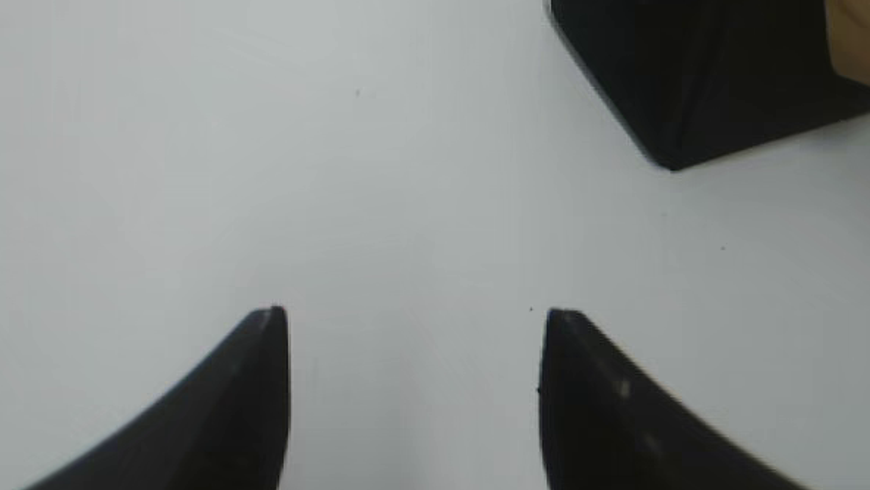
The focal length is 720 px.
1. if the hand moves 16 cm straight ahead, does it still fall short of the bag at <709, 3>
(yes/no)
yes
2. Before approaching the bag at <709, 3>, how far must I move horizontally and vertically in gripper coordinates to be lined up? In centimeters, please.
13.4 cm to the right / 2.9 cm up
